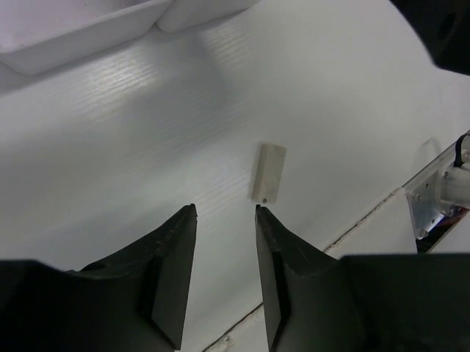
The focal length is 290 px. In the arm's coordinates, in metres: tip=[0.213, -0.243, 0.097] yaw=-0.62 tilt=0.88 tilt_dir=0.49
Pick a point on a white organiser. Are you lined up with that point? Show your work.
White organiser: pixel (77, 27)
Spot straight below the gripper: (174, 189)
Offset right in the image ≈ -0.062 m
Offset up in the image ≈ 0.087 m
Image right, in the arm's axes = (cos(yaw), sin(yaw)) = (cos(-0.62), sin(-0.62)) = (0.814, -0.581)
Image up, in the arm's axes = (-sin(yaw), cos(yaw)) = (0.581, 0.814)
Move = offset right · image right + offset up · image up = -0.062 · (0.814, -0.581) + 0.087 · (0.581, 0.814) = (0.000, 0.107) m
Target = tip + move = (0.213, -0.243) + (0.000, 0.107) = (0.213, -0.136) m
Length of the move = √(0.000² + 0.107²) = 0.107 m
Lined up (within 0.02 m)? 0.107 ≥ 0.02, so no
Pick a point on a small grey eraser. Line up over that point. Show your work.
Small grey eraser: pixel (269, 164)
Spot straight below the gripper: (174, 189)
Offset right in the image ≈ 0.087 m
Offset up in the image ≈ 0.016 m
Image right, in the arm's axes = (cos(yaw), sin(yaw)) = (cos(-0.62), sin(-0.62)) = (0.814, -0.581)
Image up, in the arm's axes = (-sin(yaw), cos(yaw)) = (0.581, 0.814)
Move = offset right · image right + offset up · image up = 0.087 · (0.814, -0.581) + 0.016 · (0.581, 0.814) = (0.080, -0.038) m
Target = tip + move = (0.213, -0.243) + (0.080, -0.038) = (0.293, -0.281) m
Length of the move = √(0.080² + (-0.038)²) = 0.089 m
Already lined up (within 0.02 m)? 0.089 ≥ 0.02, so no
